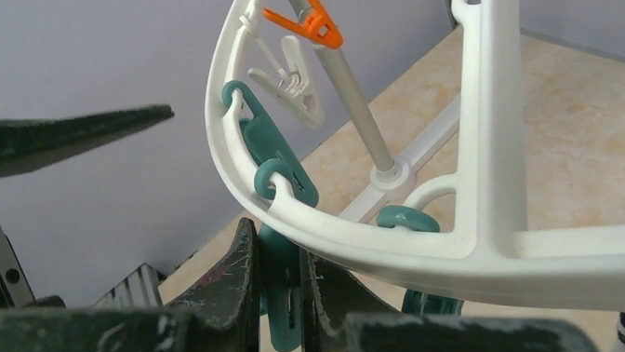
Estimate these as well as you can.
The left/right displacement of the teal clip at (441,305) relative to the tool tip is 1.6in right.
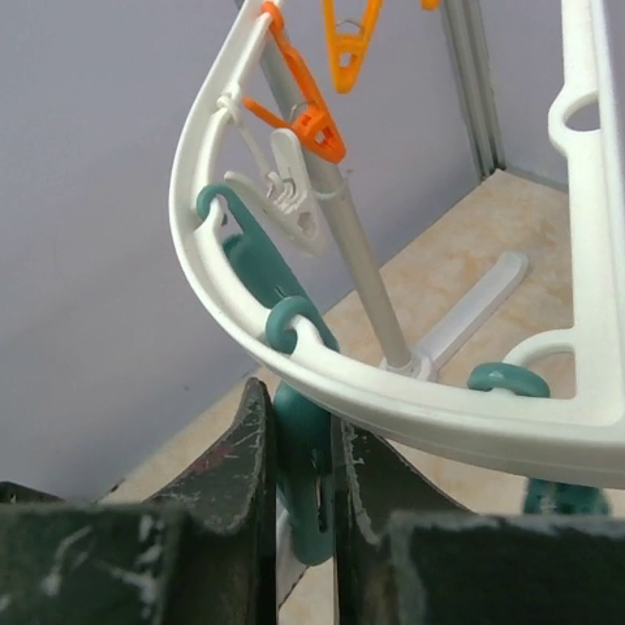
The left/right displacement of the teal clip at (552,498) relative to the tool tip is 1.6in right.
